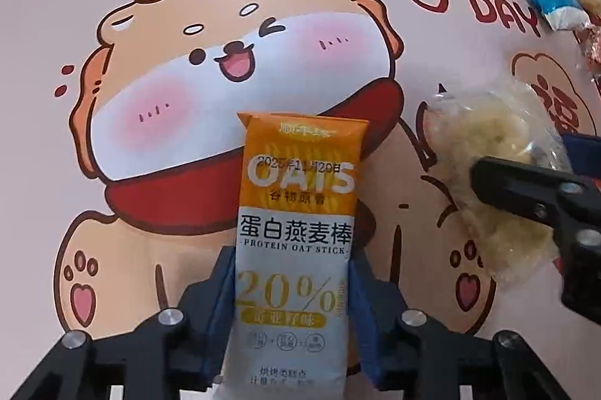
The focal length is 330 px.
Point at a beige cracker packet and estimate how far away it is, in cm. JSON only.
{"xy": [287, 350], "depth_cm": 10.3}
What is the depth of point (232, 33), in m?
0.16
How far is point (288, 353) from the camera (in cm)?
10.2
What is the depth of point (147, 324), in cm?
7.4
